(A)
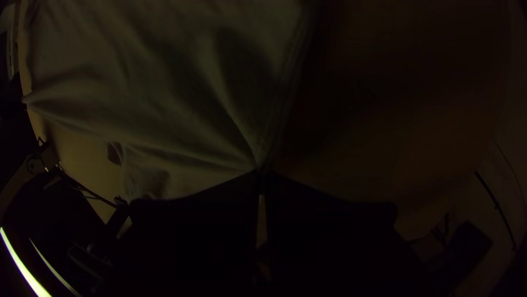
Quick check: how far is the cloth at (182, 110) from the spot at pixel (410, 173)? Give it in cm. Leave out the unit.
22.9
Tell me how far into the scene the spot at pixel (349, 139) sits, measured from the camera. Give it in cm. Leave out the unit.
14.5
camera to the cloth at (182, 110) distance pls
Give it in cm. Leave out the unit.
12.2
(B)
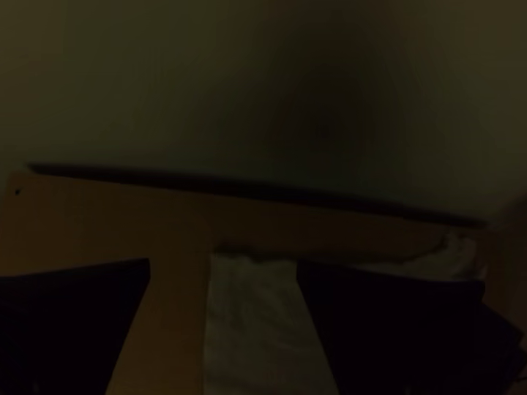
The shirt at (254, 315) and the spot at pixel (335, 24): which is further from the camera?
shirt at (254, 315)
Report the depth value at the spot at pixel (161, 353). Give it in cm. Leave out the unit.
19.4
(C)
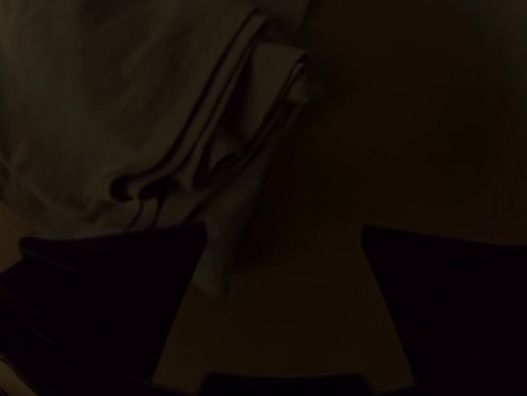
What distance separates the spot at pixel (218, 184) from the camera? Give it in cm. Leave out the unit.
12.9
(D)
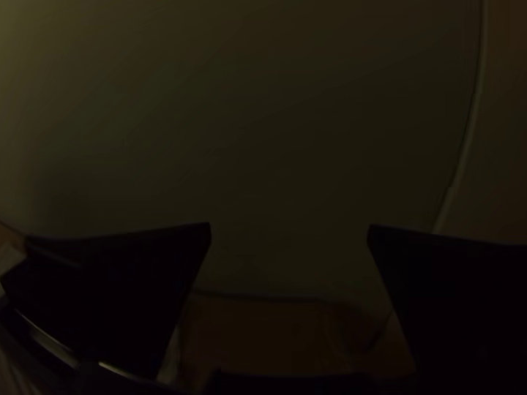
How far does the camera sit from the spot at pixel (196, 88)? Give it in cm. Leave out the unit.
41.1
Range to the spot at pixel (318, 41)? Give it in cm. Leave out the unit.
38.3
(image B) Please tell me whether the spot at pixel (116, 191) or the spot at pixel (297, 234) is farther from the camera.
spot at pixel (297, 234)
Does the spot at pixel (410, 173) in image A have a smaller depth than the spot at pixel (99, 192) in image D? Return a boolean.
true
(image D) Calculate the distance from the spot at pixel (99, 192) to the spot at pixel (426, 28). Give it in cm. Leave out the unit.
81.2
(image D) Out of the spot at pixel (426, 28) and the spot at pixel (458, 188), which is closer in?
spot at pixel (426, 28)
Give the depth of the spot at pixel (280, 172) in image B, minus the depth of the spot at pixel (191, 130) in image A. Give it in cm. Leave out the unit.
17.7
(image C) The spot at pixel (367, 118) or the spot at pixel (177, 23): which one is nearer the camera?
spot at pixel (177, 23)
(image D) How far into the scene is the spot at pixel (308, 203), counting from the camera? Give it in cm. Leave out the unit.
51.3
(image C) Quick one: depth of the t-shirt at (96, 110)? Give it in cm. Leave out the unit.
10.0
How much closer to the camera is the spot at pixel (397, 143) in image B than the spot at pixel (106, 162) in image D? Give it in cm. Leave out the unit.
20.4
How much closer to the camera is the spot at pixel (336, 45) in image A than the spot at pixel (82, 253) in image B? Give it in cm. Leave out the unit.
9.1
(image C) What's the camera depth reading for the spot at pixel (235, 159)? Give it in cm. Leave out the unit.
12.5
